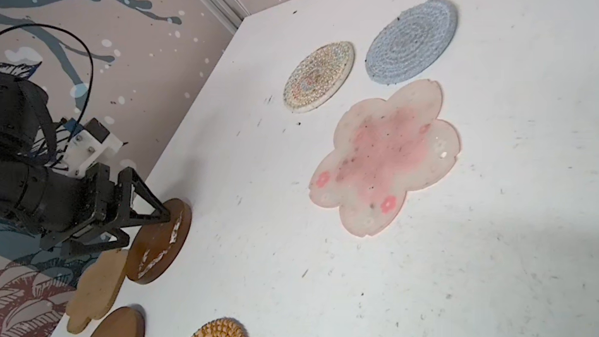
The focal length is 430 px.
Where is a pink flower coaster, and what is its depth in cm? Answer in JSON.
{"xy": [395, 152], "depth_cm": 38.2}
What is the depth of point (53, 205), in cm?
43.8
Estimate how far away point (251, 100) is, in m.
0.615
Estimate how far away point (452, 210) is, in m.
0.318
